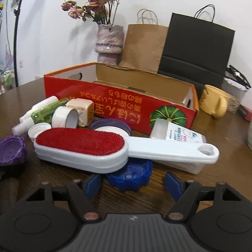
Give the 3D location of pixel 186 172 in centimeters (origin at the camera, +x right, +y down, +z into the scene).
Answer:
(8.5, 6.4, 18.3)

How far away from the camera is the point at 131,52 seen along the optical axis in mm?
601

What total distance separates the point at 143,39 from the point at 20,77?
1.547 metres

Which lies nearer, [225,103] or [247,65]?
[225,103]

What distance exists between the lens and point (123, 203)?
13.6 cm

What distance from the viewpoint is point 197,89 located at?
1.575 ft

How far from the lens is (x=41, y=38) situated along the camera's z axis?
2.965 ft

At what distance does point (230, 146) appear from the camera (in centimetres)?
25.6

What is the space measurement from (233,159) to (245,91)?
35.2 centimetres

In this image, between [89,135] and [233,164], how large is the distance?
251 millimetres

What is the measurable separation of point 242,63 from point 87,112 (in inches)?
25.14

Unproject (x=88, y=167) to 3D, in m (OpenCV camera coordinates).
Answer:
(-0.038, 0.040, 0.137)

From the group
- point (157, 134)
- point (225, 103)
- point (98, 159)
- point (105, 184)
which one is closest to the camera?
point (98, 159)

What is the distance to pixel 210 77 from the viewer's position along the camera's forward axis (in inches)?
17.26

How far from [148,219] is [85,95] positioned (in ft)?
0.797

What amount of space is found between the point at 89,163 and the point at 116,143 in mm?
33

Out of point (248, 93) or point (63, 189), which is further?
point (248, 93)

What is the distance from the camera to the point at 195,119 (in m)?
0.337

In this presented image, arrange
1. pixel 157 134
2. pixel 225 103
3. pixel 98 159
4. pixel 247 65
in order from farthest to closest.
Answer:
pixel 247 65, pixel 225 103, pixel 157 134, pixel 98 159

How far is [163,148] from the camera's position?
0.154m

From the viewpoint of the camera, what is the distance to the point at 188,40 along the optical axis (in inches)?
16.74

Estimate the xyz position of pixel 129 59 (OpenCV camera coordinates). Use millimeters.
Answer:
(15, -307, 616)

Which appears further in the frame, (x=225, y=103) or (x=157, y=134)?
(x=225, y=103)
